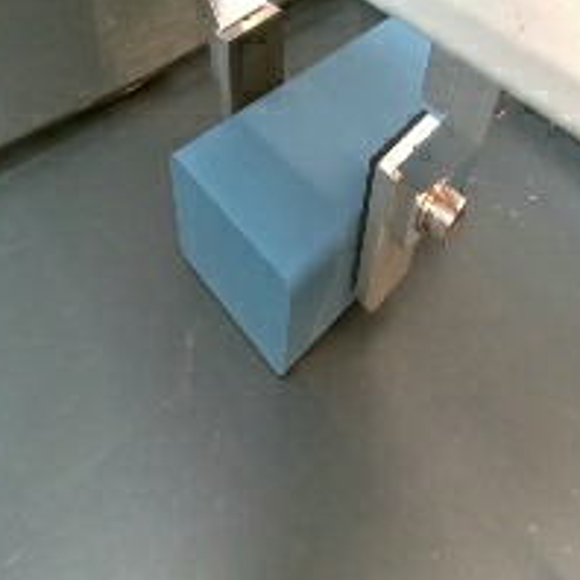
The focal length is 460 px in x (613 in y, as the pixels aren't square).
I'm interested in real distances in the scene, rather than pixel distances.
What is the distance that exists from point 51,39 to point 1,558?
0.13 m

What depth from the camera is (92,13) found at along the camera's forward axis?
0.17 m

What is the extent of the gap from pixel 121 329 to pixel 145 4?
10.8 cm

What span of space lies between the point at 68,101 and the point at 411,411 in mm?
148

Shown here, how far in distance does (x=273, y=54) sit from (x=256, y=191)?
0.147 feet

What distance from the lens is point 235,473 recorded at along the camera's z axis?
0.387ft

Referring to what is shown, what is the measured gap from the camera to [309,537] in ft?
0.37

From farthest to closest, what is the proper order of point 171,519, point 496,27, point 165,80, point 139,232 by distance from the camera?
point 165,80
point 139,232
point 171,519
point 496,27

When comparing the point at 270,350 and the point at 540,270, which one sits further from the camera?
the point at 540,270

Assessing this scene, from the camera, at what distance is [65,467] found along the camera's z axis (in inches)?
4.52

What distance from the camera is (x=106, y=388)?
0.13m

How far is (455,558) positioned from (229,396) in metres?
0.07

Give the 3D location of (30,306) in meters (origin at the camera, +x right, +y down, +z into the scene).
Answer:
(-0.079, 0.004, 0.138)

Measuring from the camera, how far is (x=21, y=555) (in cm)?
10.4

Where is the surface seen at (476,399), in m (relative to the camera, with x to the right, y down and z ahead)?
(0.054, 0.024, 0.134)

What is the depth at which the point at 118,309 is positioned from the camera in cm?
14.0

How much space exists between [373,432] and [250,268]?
0.05 meters

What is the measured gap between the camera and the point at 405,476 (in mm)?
121

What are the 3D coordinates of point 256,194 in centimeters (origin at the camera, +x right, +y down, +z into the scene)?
(-1.0, -2.1, 13.3)

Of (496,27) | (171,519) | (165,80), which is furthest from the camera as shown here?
(165,80)

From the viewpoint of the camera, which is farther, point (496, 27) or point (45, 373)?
point (45, 373)

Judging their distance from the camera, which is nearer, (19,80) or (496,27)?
(496,27)

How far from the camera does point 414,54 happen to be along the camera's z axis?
0.18m
